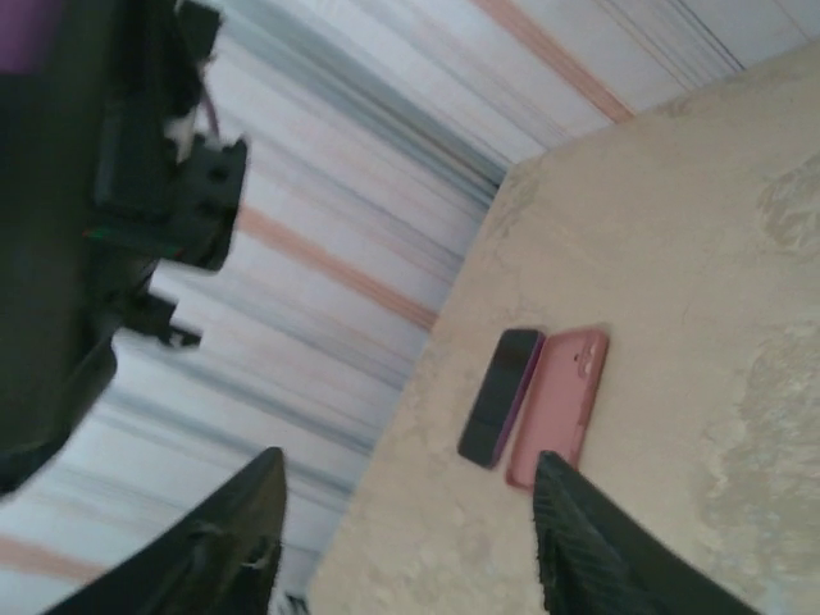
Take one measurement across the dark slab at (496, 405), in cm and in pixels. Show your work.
Actual size: about 14.7 cm
Edges: (474, 463), (527, 329)
Size in the image = sqrt((527 - 474)^2 + (463 - 329)^2) = 144 px
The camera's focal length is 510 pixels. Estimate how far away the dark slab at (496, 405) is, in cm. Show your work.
Depth = focal length * actual size / size in the image = 510 * 14.7 / 144 = 52.1 cm
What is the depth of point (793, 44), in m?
0.41
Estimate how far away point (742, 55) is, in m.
0.44
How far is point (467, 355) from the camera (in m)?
0.63
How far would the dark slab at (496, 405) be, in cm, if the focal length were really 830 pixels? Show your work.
Depth = focal length * actual size / size in the image = 830 * 14.7 / 144 = 84.7 cm
